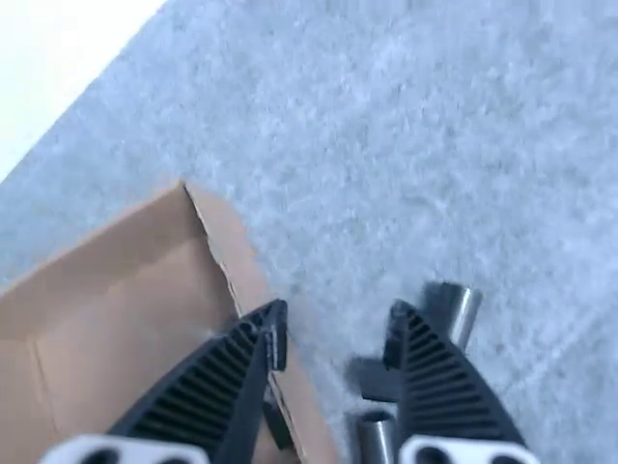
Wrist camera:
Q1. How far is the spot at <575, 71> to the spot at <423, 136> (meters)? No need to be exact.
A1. 0.07 meters

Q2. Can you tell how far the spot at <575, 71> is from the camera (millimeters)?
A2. 201 millimeters

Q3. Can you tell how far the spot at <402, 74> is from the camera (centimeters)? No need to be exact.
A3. 23 centimeters

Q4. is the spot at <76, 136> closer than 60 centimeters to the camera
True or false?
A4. true

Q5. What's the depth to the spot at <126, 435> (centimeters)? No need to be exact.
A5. 7 centimeters

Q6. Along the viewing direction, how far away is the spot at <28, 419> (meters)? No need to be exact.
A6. 0.23 meters

